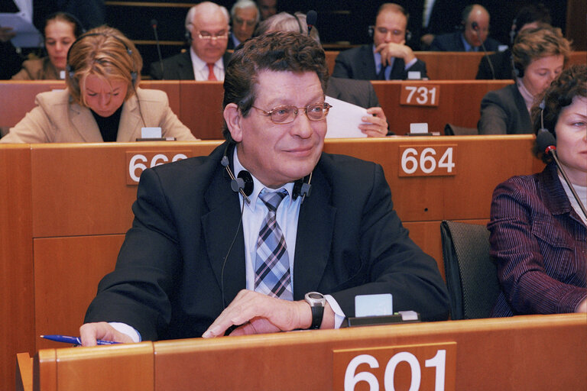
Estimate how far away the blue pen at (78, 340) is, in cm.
96.5
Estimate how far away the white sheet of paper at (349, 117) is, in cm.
264.1
